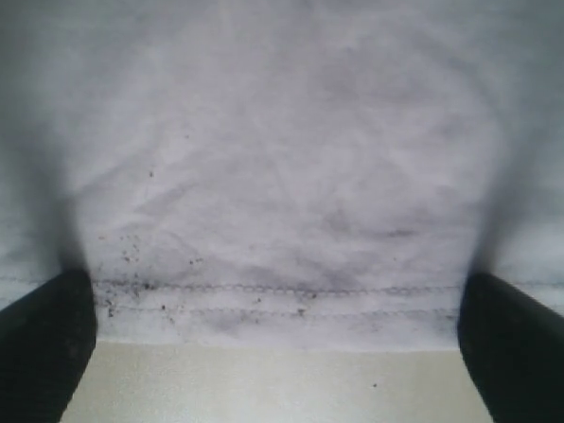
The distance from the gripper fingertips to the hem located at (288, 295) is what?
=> 0.5 cm in a straight line.
